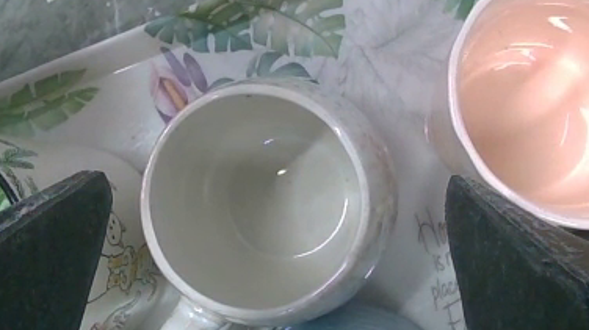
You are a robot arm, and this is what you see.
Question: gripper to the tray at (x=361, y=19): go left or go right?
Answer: Right.

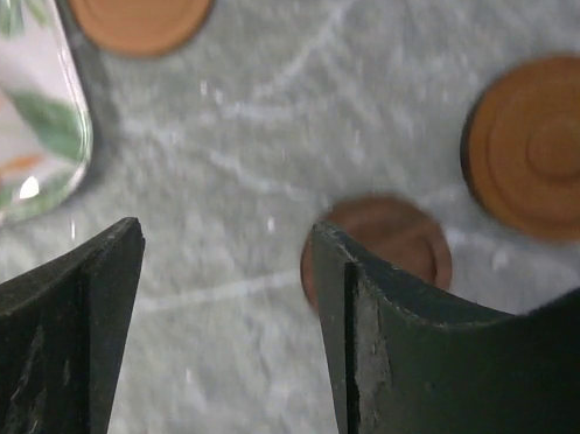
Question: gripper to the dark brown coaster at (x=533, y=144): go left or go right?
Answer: Right.

